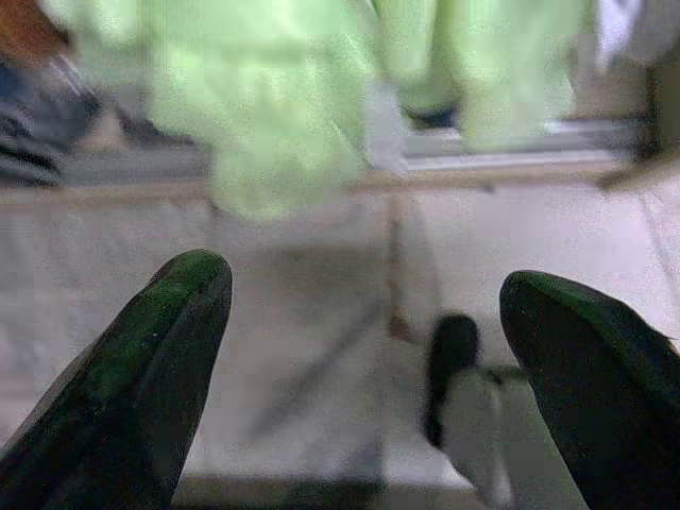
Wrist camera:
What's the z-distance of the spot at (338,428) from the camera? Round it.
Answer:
63 centimeters
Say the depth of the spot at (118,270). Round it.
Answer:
67 centimeters
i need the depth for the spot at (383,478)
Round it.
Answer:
62 centimeters
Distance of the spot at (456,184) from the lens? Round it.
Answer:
62 centimeters
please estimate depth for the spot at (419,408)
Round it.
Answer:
62 centimeters
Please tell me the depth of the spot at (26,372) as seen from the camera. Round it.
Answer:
68 centimeters
